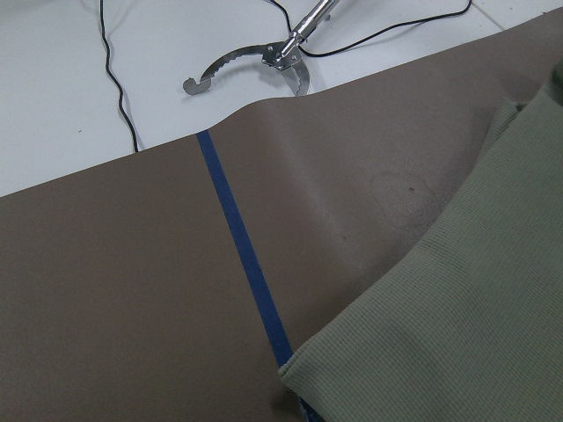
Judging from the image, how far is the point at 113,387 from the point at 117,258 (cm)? 8.2 cm
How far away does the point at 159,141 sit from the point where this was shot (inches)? 18.5 in
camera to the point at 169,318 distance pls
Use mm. 248 mm
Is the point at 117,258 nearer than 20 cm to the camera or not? No
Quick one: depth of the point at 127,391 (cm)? 22.8 cm
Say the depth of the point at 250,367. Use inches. 9.0 in
